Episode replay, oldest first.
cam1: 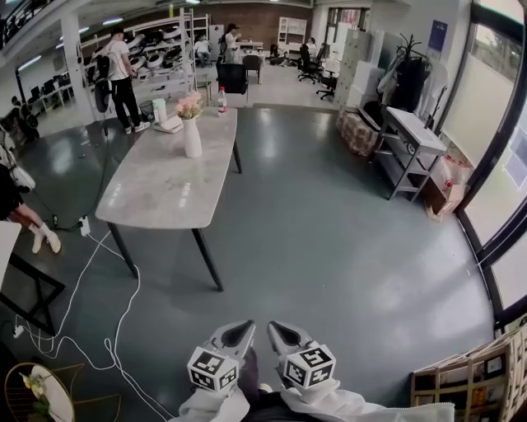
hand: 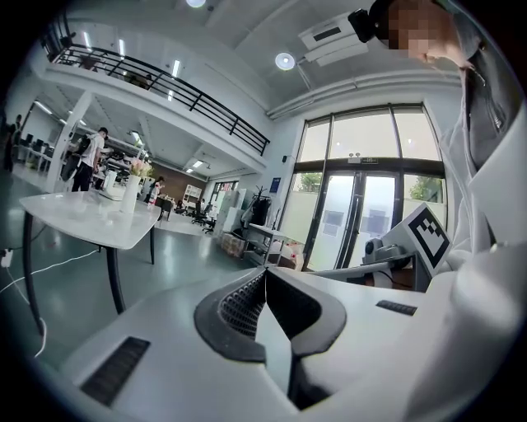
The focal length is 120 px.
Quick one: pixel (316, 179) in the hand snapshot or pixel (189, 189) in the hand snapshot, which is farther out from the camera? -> Pixel (189, 189) in the hand snapshot.
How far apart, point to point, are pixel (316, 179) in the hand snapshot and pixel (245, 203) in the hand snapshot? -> Around 231 centimetres.
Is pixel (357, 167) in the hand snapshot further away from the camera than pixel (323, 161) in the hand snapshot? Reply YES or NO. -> NO.
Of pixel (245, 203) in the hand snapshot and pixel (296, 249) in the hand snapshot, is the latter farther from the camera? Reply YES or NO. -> NO.
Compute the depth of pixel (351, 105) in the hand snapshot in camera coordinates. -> Around 257 centimetres.
